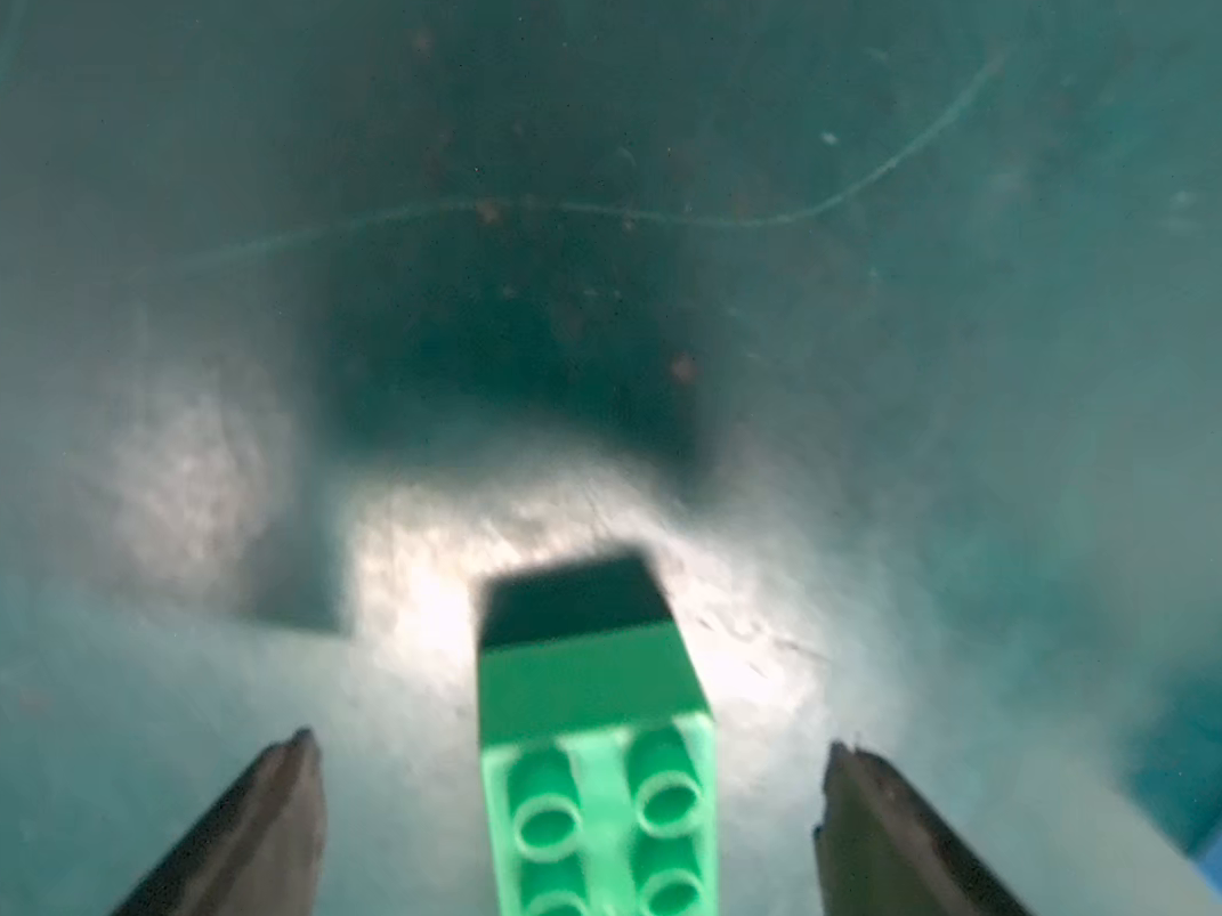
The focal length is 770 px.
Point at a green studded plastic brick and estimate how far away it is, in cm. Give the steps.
Position in the image: (597, 729)
Endpoints: (489, 829), (715, 821)
Size in pixels = √((715 − 489)² + (829 − 821)²) = 226 px
Physical size ≈ 3.0 cm
Distance from the camera = focal length × physical size / size in pixels = 770 × 3.0 / 226 = 10.2 cm
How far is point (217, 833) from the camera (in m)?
0.077
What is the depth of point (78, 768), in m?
0.112
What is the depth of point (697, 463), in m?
0.110
